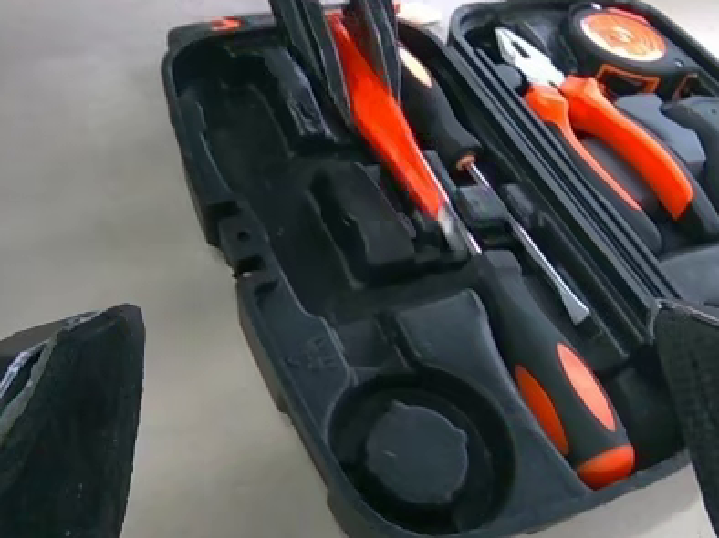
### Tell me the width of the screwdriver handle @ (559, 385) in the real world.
2.3 cm.

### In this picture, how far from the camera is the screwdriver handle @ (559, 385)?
24.0 cm.

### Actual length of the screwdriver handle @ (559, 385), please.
8.9 cm.

